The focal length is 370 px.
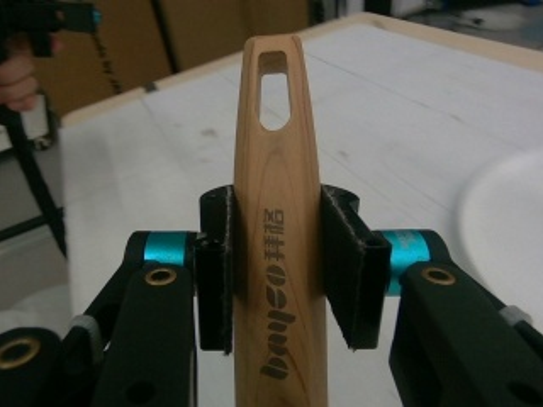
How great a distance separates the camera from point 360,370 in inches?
7.90

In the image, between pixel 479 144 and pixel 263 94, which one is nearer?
pixel 479 144

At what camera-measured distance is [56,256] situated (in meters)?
1.241

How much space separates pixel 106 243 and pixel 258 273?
0.254 m

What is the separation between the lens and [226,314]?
0.074 meters

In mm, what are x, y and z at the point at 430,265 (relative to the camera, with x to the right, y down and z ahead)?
(30, 12, 74)

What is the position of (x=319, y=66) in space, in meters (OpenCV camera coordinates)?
(0.066, -0.189, 0.518)

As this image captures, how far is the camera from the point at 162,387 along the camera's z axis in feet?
0.152

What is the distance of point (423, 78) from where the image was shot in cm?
44.5

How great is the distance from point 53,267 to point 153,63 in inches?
45.98

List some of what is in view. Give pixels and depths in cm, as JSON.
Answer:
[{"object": "handle", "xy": [274, 211], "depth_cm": 8.6}]

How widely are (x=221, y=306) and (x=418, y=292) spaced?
3.7 cm

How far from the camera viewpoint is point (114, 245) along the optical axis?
29.8 centimetres

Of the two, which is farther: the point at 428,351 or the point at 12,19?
the point at 12,19

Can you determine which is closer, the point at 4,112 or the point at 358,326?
the point at 358,326

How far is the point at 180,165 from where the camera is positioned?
1.238 feet

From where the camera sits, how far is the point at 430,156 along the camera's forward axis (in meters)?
0.331

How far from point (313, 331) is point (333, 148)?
29.0cm
